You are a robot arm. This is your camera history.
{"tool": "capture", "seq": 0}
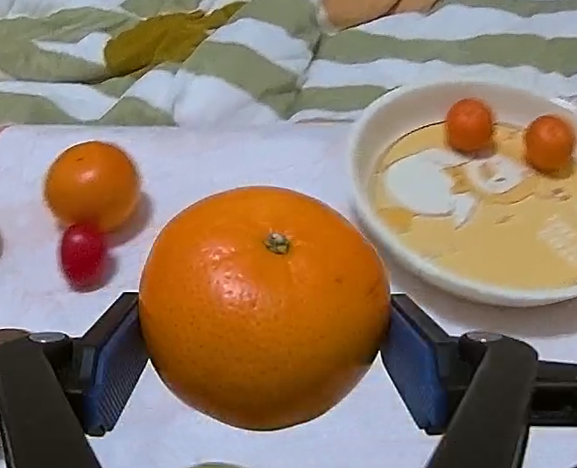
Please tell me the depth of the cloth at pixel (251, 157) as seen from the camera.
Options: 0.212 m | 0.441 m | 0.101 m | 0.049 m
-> 0.441 m
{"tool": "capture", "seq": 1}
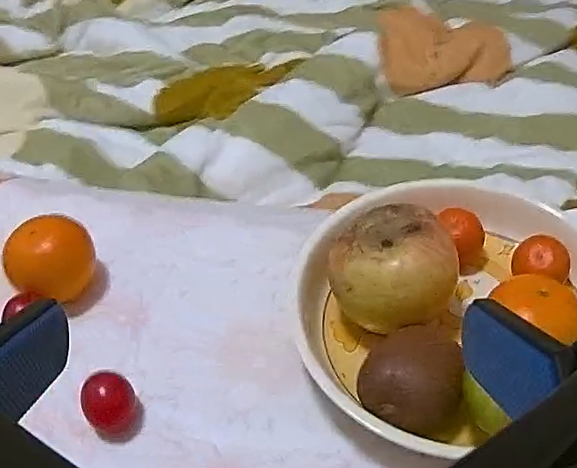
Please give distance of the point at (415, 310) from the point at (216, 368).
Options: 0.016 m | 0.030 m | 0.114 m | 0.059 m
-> 0.114 m
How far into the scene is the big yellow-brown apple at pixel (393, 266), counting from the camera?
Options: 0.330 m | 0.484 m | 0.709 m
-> 0.330 m
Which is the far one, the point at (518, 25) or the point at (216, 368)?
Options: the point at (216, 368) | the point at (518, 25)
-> the point at (518, 25)
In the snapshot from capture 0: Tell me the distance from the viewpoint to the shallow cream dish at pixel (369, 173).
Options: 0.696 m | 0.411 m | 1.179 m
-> 0.411 m
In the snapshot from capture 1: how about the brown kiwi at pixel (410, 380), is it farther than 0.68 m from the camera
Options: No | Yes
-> No
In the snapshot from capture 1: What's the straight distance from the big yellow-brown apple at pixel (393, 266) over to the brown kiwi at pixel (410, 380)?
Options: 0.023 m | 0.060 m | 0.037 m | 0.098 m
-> 0.060 m
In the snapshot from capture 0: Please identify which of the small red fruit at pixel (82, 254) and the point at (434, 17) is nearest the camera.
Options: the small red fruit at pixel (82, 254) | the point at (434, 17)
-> the small red fruit at pixel (82, 254)
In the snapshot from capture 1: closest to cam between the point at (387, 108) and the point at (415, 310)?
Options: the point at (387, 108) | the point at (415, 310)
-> the point at (415, 310)
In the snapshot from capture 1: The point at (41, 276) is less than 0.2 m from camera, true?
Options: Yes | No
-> No
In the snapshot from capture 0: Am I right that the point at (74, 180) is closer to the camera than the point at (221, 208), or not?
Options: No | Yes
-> No
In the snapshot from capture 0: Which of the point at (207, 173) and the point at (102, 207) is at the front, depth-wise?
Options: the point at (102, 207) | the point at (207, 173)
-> the point at (102, 207)
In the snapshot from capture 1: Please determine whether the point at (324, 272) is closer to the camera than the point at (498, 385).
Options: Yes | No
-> No
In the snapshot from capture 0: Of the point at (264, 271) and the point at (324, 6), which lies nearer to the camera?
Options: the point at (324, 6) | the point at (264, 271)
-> the point at (264, 271)
